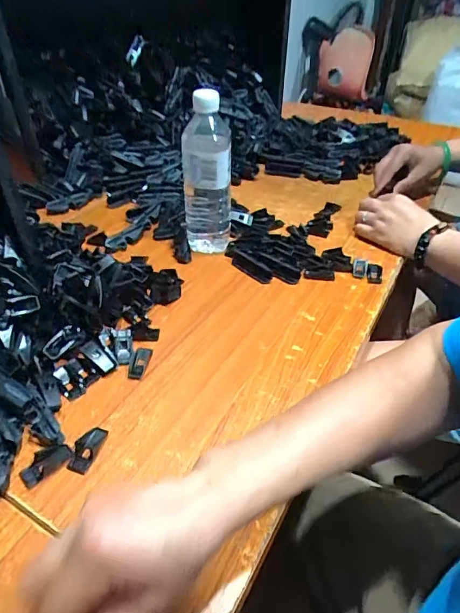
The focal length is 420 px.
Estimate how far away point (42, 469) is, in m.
0.358
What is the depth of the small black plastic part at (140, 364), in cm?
45.2
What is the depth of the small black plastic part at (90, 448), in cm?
37.1
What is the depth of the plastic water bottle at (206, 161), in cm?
57.4
